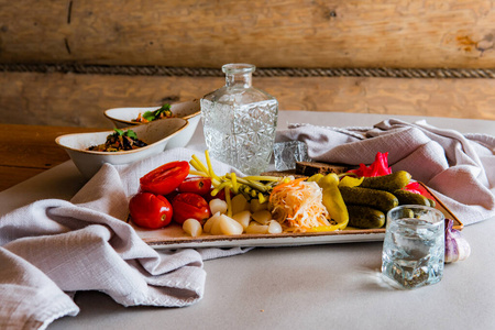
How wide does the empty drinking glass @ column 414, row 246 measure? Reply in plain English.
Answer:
The empty drinking glass @ column 414, row 246 has a width of 0.046 metres.
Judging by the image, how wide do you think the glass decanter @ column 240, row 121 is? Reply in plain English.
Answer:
The real-world width of the glass decanter @ column 240, row 121 is close to 0.078 metres.
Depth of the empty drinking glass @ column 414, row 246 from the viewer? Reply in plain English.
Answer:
In camera coordinates, the empty drinking glass @ column 414, row 246 has a depth of 0.605 metres.
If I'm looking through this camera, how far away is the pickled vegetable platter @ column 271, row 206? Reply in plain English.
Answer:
The z-distance from the camera to the pickled vegetable platter @ column 271, row 206 is 0.686 metres.
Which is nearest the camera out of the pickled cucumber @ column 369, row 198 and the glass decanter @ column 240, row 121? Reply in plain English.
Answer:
Of the pickled cucumber @ column 369, row 198 and the glass decanter @ column 240, row 121, the shallower in depth is the pickled cucumber.
